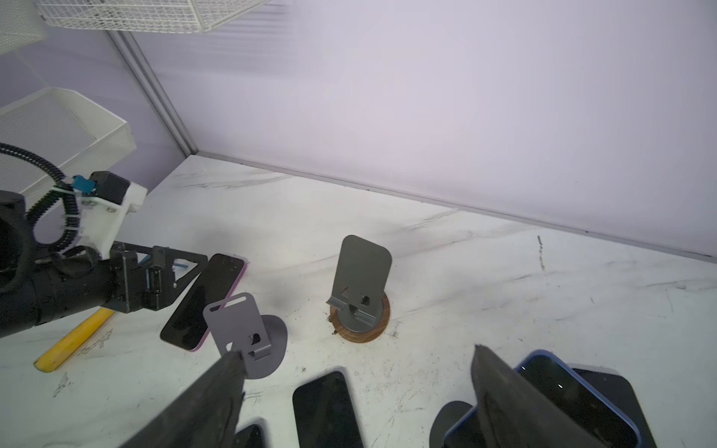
<question>From where the fingers are now, what move reaches the blue phone? Give all three directions.
a. right by 15 cm, up by 10 cm and forward by 6 cm
b. right by 15 cm, down by 10 cm and forward by 6 cm
c. left by 15 cm, down by 10 cm and forward by 6 cm
d. left by 15 cm, up by 10 cm and forward by 6 cm</question>
<answer>b.</answer>
<question>I need the distance between the fingertips and the phone stand located at (359, 301).
a. 34 cm
b. 24 cm</question>
<answer>b.</answer>
